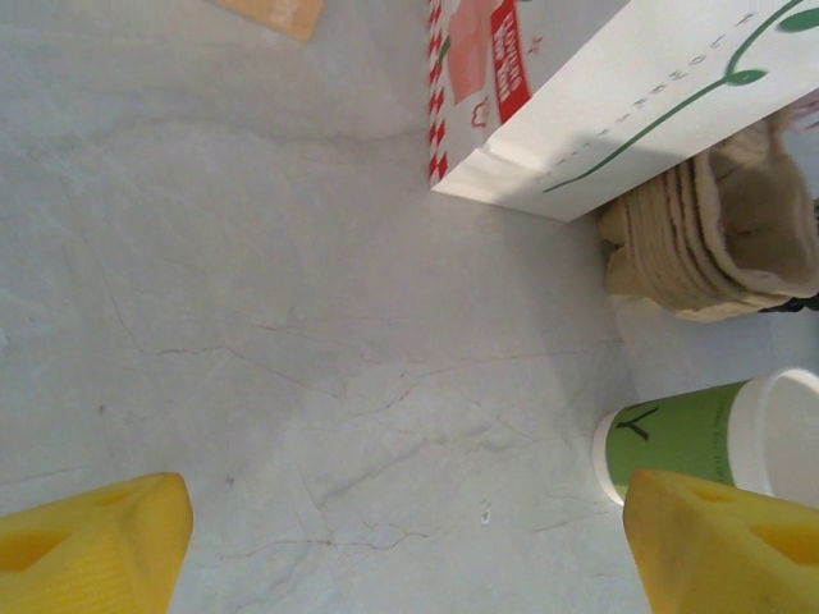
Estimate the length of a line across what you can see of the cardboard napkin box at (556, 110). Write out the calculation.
True span ≈ 18.1 cm
Endpoints: (429, 110), (774, 110)
Apparent span = 774 − 429 = 345 px
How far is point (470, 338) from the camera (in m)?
0.29
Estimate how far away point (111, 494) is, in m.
0.08
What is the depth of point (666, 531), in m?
0.08
